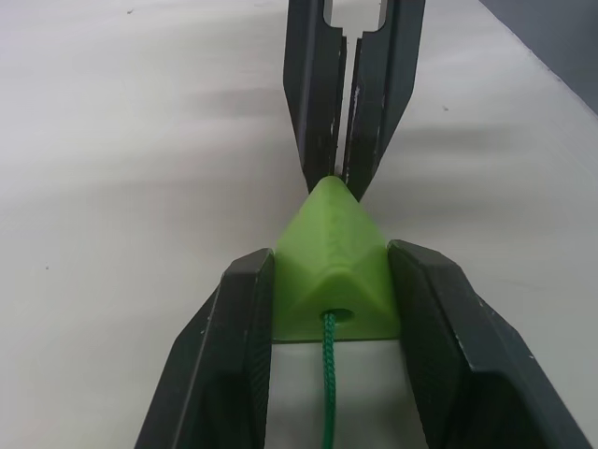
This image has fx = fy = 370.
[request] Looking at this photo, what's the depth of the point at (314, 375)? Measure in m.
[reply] Close to 0.089 m.
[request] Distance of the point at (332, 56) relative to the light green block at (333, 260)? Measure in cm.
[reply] ~5.2 cm
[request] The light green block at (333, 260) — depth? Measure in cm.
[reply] Depth: 7.8 cm.
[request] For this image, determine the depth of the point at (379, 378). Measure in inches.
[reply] About 3.4 in.
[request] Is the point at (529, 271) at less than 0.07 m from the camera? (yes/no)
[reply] no
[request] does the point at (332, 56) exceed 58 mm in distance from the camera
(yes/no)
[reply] yes
